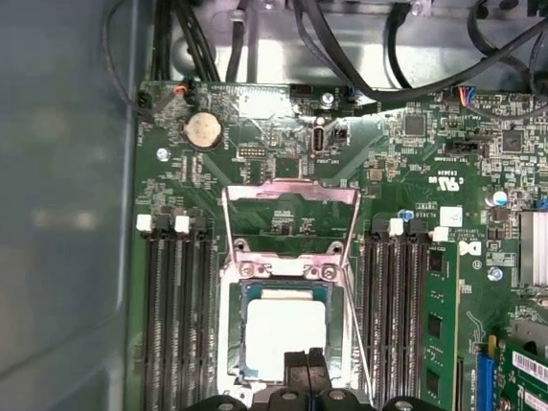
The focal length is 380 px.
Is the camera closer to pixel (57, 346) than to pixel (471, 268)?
Yes
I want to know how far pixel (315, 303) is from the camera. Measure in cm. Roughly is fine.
21 cm
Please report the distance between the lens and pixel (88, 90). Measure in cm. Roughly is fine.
17 cm
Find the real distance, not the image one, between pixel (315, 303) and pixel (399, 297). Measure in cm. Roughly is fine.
5 cm
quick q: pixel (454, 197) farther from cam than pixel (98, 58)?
Yes
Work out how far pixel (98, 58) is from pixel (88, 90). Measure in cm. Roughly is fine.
2 cm
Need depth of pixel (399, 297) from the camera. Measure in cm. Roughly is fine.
21 cm
